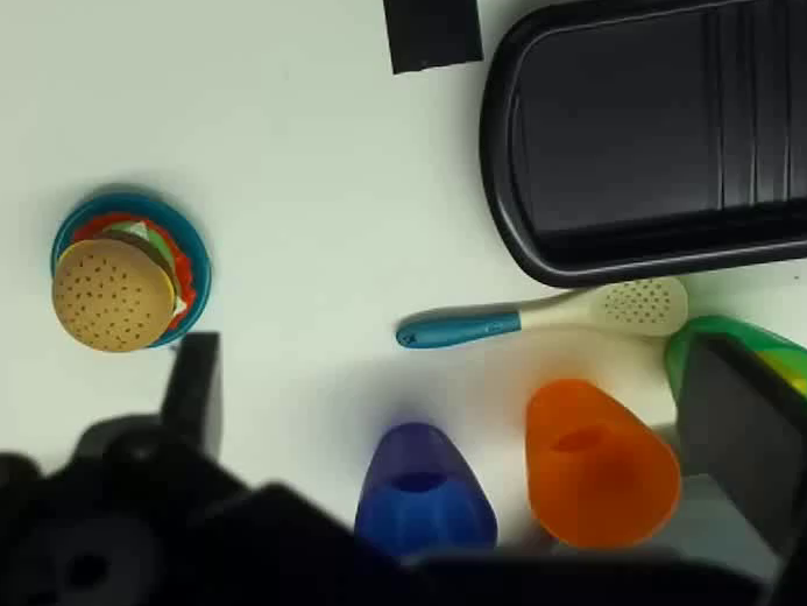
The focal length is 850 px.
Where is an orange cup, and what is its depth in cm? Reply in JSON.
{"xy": [599, 471], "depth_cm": 44.1}
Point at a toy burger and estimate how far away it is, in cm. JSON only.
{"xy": [114, 294], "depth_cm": 46.8}
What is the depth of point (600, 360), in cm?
52.2
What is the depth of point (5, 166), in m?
0.517
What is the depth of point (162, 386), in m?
0.554
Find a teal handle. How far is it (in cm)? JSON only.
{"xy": [460, 329], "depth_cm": 51.5}
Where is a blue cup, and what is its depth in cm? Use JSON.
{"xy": [424, 500], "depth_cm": 45.4}
